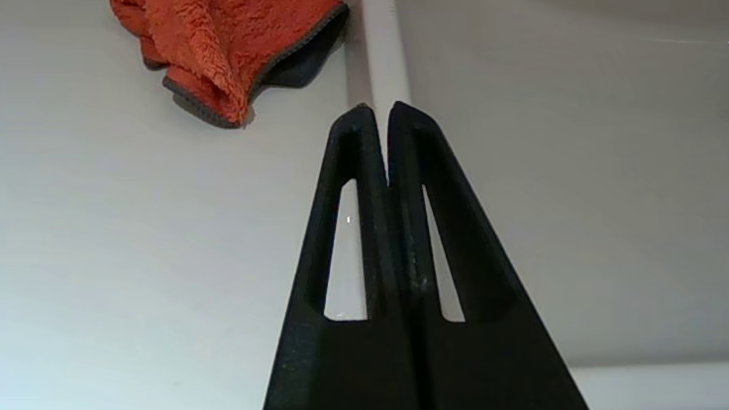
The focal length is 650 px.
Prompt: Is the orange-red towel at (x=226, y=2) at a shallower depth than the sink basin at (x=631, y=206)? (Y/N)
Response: Y

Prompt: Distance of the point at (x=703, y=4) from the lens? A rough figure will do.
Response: approximately 46 cm

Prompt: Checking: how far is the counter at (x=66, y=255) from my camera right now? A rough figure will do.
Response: approximately 28 cm

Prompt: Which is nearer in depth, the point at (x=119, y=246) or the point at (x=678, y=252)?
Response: the point at (x=119, y=246)

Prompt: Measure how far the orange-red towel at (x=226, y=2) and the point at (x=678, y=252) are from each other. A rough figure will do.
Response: approximately 27 cm

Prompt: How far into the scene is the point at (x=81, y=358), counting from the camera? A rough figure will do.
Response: approximately 26 cm

